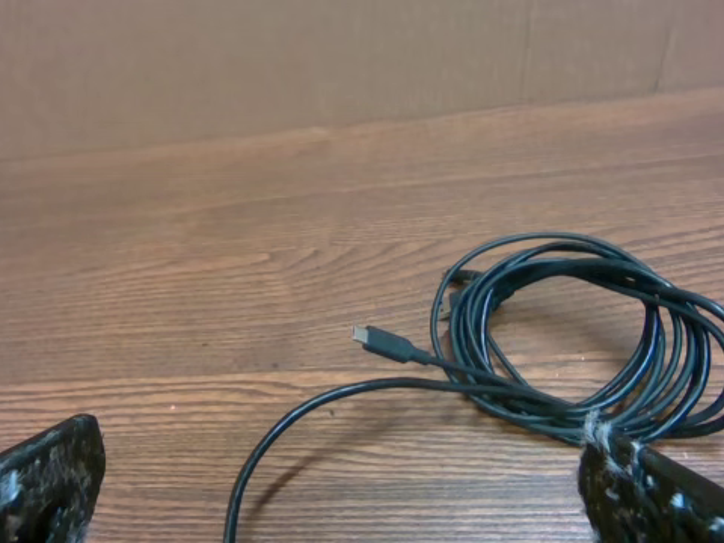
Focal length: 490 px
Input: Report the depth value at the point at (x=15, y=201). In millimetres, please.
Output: Approximately 525 mm.
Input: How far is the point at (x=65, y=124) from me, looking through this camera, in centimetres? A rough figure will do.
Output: It's roughly 59 cm from the lens.
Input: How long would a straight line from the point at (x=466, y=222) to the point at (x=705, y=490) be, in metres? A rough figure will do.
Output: roughly 0.33 m
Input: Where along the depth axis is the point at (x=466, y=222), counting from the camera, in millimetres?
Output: About 391 mm from the camera.
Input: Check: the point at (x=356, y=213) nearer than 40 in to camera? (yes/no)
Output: yes
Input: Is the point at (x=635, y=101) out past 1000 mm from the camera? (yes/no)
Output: no
